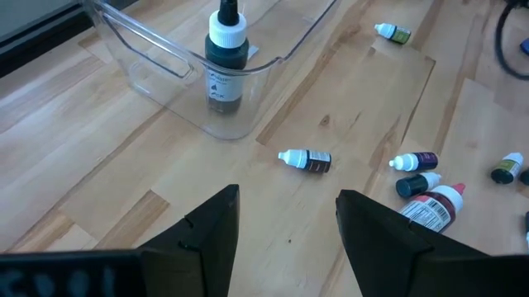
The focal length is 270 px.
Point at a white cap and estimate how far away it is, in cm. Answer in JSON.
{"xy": [226, 35], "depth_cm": 19.3}
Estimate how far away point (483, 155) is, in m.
0.306
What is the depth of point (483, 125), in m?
0.329
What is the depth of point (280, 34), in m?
0.346
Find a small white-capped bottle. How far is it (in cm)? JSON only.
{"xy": [390, 31], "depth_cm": 36.7}
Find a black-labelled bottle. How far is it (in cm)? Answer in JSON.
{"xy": [312, 161], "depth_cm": 24.7}
